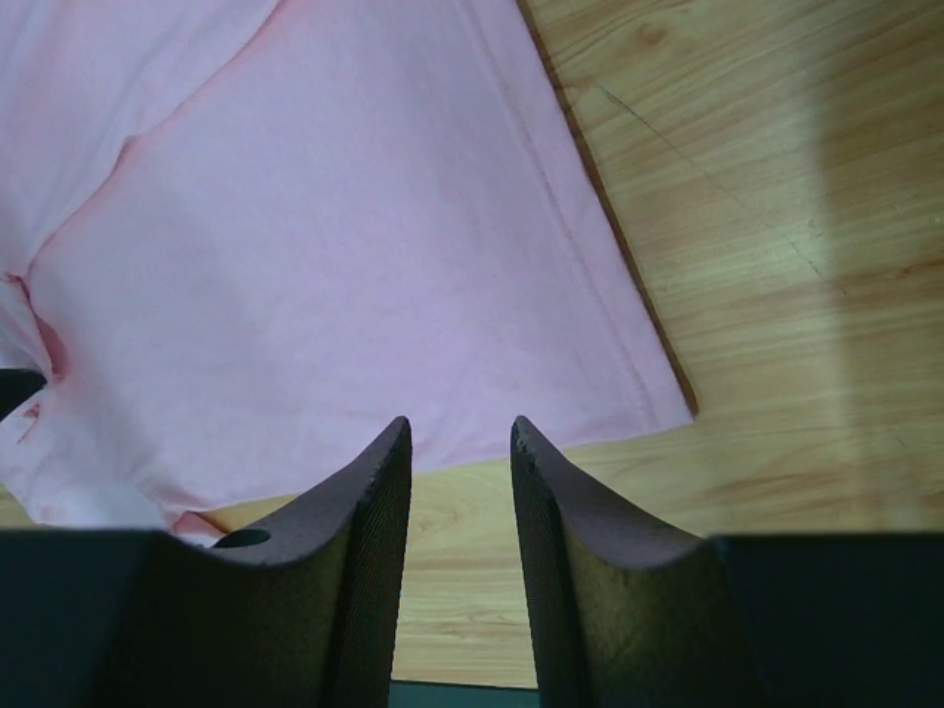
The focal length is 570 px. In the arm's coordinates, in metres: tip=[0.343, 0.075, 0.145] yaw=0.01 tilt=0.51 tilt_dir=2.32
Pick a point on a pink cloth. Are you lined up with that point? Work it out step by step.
Pink cloth: at (345, 235)
Where the gripper would land: (565, 268)
Gap right in the picture: about -0.111 m
Gap up in the picture: about 0.004 m
Picture right, in the arm's axes = (cos(yaw), sin(yaw)) = (cos(0.01), sin(0.01)) = (1.000, 0.010)
Picture up, in the arm's axes = (-sin(yaw), cos(yaw)) = (-0.010, 1.000)
Move = gap right * picture right + gap up * picture up = -0.111 * (1.000, 0.010) + 0.004 * (-0.010, 1.000) = (-0.111, 0.003) m
Target = tip + move = (0.343, 0.075) + (-0.111, 0.003) = (0.232, 0.078) m
Length of the move = sqrt((-0.111)^2 + 0.003^2) = 0.111 m
Lined up (within 0.02 m)? 0.111 >= 0.02, so no
